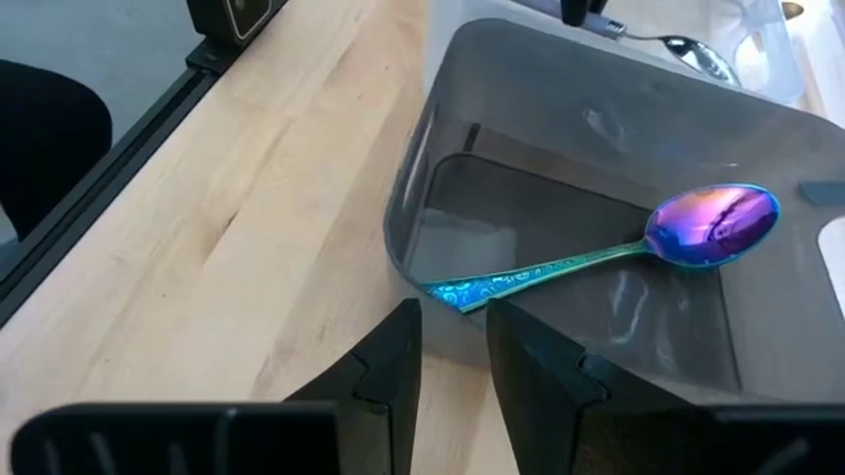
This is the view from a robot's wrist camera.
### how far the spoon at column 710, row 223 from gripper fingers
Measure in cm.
17.2

